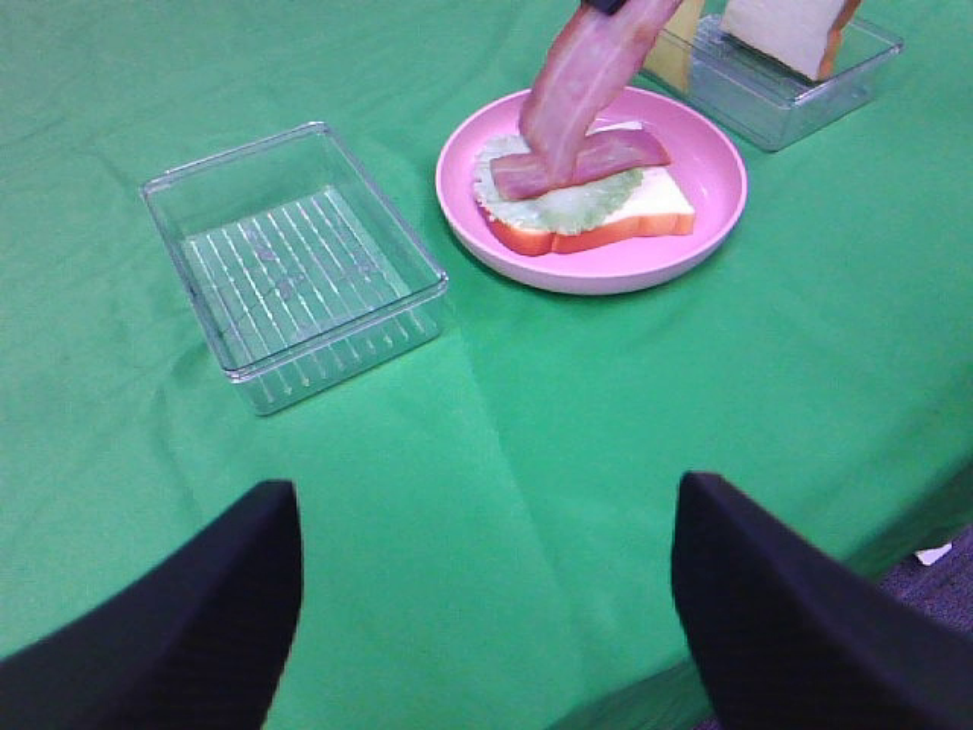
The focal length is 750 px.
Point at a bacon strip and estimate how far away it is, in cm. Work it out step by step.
Pixel: (599, 49)
Endpoints: (549, 53), (616, 94)
Span in the image = sqrt((616 - 549)^2 + (94 - 53)^2) = 79 px
Real span: about 4.7 cm
Depth = focal length * real span / span in the image = 750 * 4.7 / 79 = 44.6 cm
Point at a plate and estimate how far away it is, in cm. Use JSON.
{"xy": [707, 168], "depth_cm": 53.6}
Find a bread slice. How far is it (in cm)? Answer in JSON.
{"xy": [798, 31], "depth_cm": 61.5}
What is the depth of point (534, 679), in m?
0.334
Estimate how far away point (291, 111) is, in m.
0.627
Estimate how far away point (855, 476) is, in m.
0.394
